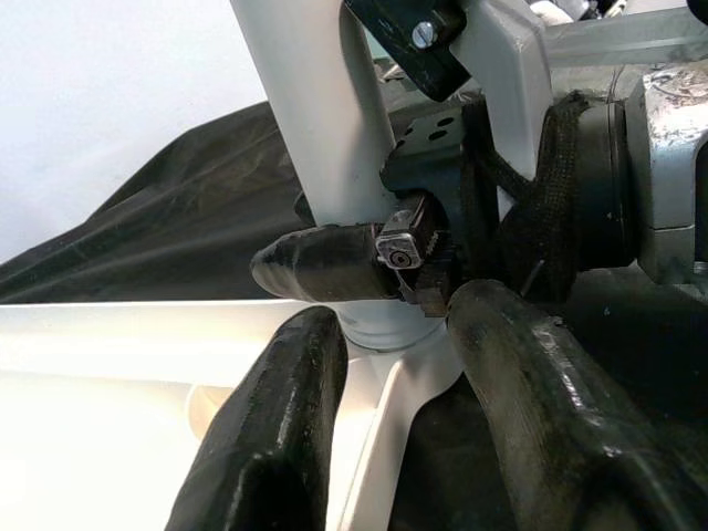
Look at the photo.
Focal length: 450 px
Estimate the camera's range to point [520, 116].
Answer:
11.1 centimetres
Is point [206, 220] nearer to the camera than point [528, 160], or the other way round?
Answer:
point [528, 160]
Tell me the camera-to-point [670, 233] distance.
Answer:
11.1 centimetres
